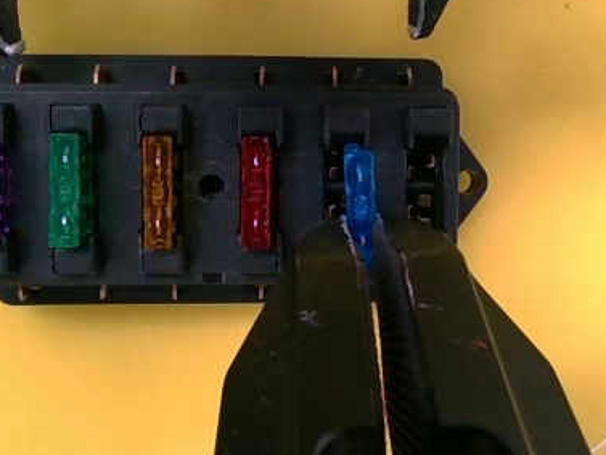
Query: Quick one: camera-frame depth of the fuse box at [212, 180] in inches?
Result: About 4.8 inches.
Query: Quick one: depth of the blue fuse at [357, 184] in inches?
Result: About 4.3 inches.
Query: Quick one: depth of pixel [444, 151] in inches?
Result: About 4.7 inches.
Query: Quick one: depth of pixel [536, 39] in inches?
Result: About 5.5 inches.
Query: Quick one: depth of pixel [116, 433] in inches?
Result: About 5.6 inches.
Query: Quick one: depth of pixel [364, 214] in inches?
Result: About 4.3 inches.
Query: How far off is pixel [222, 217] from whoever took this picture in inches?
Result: About 4.7 inches.
